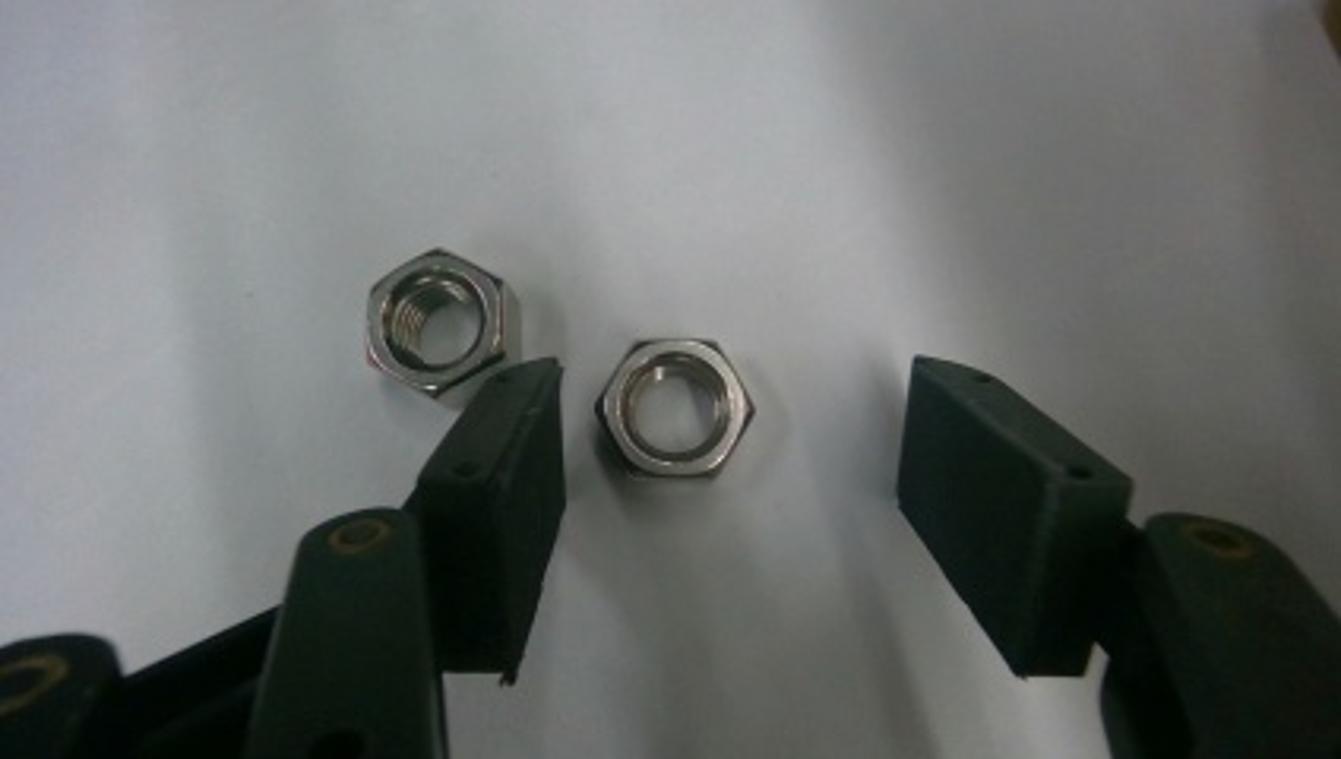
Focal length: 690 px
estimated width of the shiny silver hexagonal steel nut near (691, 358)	23 mm
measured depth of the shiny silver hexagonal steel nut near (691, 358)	100 mm
